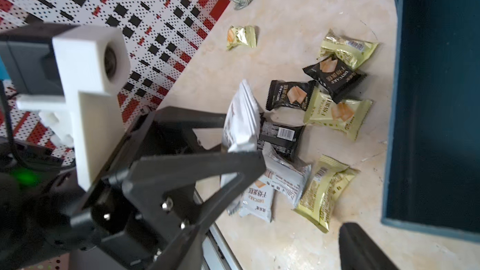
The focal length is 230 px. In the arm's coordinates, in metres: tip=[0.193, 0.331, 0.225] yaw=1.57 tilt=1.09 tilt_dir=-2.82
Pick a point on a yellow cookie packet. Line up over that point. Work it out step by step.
Yellow cookie packet: pixel (333, 173)
Going straight down, the gripper lands at: (370, 253)
Offset right in the picture ≈ -0.023 m
Offset up in the picture ≈ 0.079 m
Picture right, in the arm's axes = (cos(yaw), sin(yaw)) = (cos(1.57), sin(1.57)) = (0.001, 1.000)
Picture up, in the arm's axes = (-sin(yaw), cos(yaw)) = (-1.000, 0.001)
Move = offset right * picture right + offset up * picture up = -0.023 * (0.001, 1.000) + 0.079 * (-1.000, 0.001) = (-0.079, -0.023) m
New position = tip + move = (0.193, 0.331) + (-0.079, -0.023) = (0.114, 0.308) m
Distance to move = sqrt((-0.079)^2 + (-0.023)^2) = 0.082 m
Already lined up (within 0.02 m)? 0.082 >= 0.02, so no
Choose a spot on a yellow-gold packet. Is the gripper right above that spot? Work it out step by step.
Yellow-gold packet: pixel (241, 34)
Going straight down, the gripper lands at: (370, 253)
Offset right in the picture ≈ -0.171 m
Offset up in the picture ≈ 0.372 m
Picture right, in the arm's axes = (cos(yaw), sin(yaw)) = (cos(1.57), sin(1.57)) = (0.001, 1.000)
Picture up, in the arm's axes = (-sin(yaw), cos(yaw)) = (-1.000, 0.001)
Move = offset right * picture right + offset up * picture up = -0.171 * (0.001, 1.000) + 0.372 * (-1.000, 0.001) = (-0.372, -0.171) m
New position = tip + move = (0.193, 0.331) + (-0.372, -0.171) = (-0.179, 0.160) m
Distance to move = sqrt((-0.372)^2 + (-0.171)^2) = 0.409 m
Lined up (within 0.02 m)? 0.409 >= 0.02, so no
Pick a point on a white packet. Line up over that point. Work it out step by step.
White packet: pixel (282, 176)
Going straight down, the gripper lands at: (370, 253)
Offset right in the picture ≈ -0.088 m
Offset up in the picture ≈ 0.083 m
Picture right, in the arm's axes = (cos(yaw), sin(yaw)) = (cos(1.57), sin(1.57)) = (0.001, 1.000)
Picture up, in the arm's axes = (-sin(yaw), cos(yaw)) = (-1.000, 0.001)
Move = offset right * picture right + offset up * picture up = -0.088 * (0.001, 1.000) + 0.083 * (-1.000, 0.001) = (-0.083, -0.088) m
New position = tip + move = (0.193, 0.331) + (-0.083, -0.088) = (0.110, 0.243) m
Distance to move = sqrt((-0.083)^2 + (-0.088)^2) = 0.121 m
Already lined up (within 0.02 m)? 0.121 >= 0.02, so no
